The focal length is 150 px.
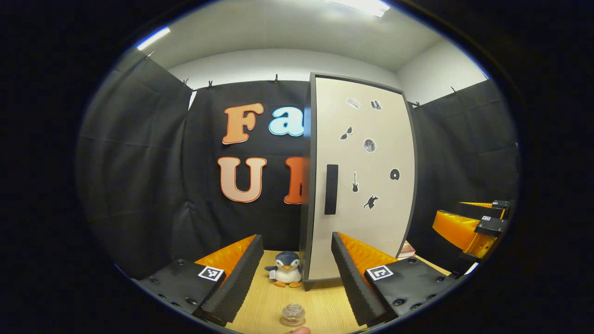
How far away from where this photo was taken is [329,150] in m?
0.41

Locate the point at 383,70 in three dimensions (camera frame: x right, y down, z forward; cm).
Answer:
(112.4, -143.7, 123.1)

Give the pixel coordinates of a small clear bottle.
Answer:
[293,315]

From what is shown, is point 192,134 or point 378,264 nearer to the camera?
point 378,264

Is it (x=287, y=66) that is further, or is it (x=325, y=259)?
(x=287, y=66)

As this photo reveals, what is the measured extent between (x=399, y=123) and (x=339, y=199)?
0.37 m

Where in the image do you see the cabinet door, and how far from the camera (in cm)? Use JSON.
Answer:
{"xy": [362, 181], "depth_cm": 40.2}

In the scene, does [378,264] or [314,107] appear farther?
[314,107]

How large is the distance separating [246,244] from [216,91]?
129.7 centimetres

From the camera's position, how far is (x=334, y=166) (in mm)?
368

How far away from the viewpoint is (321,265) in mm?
395

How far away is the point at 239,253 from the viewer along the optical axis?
0.10 m

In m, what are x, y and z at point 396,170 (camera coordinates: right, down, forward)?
(0.326, 0.007, 0.403)

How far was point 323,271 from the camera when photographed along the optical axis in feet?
1.29

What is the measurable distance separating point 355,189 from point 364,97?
0.35m

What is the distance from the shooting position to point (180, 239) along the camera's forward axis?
0.65 meters

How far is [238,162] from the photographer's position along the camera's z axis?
2.924 feet

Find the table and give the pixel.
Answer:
[264, 301]

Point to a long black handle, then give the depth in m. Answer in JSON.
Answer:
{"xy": [331, 189], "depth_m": 0.369}

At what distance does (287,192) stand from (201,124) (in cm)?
83.6

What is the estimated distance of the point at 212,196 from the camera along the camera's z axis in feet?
2.96

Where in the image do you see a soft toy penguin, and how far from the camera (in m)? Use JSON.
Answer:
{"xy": [286, 270], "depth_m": 0.480}
